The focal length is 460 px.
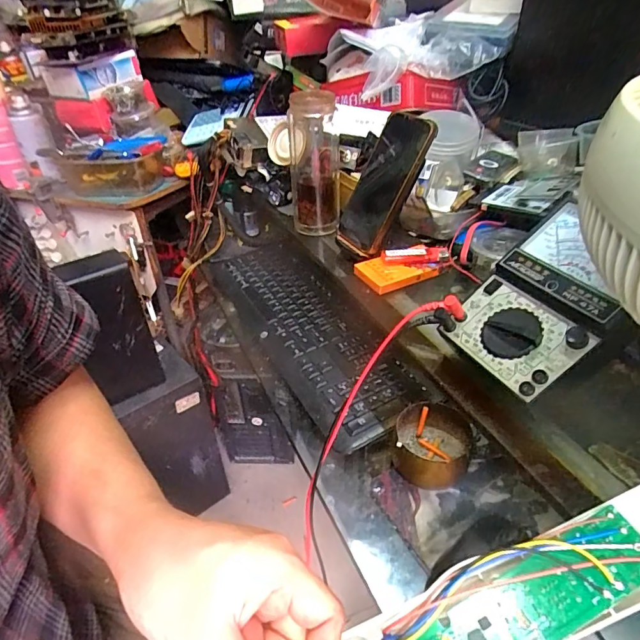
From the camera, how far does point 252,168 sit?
31.39 inches

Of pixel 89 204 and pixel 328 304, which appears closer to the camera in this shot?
pixel 328 304

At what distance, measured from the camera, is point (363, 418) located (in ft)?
1.68

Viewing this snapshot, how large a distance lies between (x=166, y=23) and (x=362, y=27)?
1.450ft

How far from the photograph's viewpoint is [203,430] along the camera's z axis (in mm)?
1028

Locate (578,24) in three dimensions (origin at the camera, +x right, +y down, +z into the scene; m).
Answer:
(0.300, -0.343, 0.531)

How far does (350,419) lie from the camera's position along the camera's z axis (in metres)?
0.51

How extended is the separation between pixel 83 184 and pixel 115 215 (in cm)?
7.1

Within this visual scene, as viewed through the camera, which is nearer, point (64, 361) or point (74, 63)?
point (64, 361)

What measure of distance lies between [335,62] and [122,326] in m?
0.57

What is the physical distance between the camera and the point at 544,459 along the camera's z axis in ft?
1.13

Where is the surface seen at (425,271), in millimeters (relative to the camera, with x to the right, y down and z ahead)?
(124, -57, 539)

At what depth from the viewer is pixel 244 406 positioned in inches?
45.79

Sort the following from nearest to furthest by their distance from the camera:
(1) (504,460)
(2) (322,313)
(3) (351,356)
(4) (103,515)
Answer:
(4) (103,515) < (1) (504,460) < (3) (351,356) < (2) (322,313)

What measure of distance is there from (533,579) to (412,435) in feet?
0.88

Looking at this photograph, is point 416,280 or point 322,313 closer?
point 416,280

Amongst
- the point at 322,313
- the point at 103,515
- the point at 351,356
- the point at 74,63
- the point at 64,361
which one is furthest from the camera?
the point at 74,63

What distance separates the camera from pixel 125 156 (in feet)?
2.49

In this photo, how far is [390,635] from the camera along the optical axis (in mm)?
236

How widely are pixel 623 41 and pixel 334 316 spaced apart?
0.50m

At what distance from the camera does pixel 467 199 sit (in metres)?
0.57

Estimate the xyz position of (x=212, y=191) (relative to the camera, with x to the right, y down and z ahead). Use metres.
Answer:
(-0.197, -0.234, 0.837)

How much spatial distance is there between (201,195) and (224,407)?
0.56 metres
